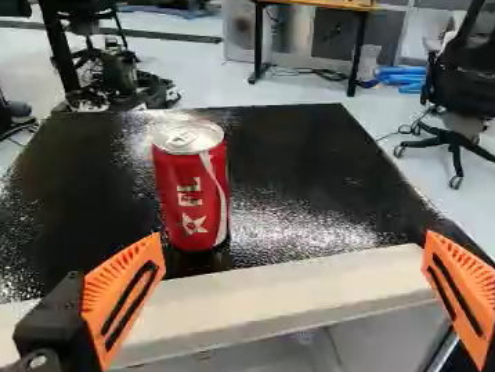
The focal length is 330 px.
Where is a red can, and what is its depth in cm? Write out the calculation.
Position in the image: (188, 148)
Endpoints: (158, 188), (227, 183)
Size in the image = √((227 − 158)² + (188 − 183)²) = 69 px
True size ≈ 5.6 cm
Depth = focal length × true size / size in the image = 330 × 5.6 / 69 = 26.8 cm
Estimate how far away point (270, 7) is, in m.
3.046
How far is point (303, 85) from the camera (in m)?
2.970
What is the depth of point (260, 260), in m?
0.297
